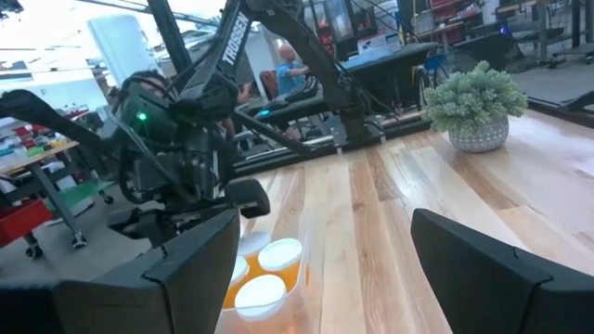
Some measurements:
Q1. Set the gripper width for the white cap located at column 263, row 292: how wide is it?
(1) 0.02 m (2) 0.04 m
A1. 2

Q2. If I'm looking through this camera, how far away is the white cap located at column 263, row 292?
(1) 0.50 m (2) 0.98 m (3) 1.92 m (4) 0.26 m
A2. 4

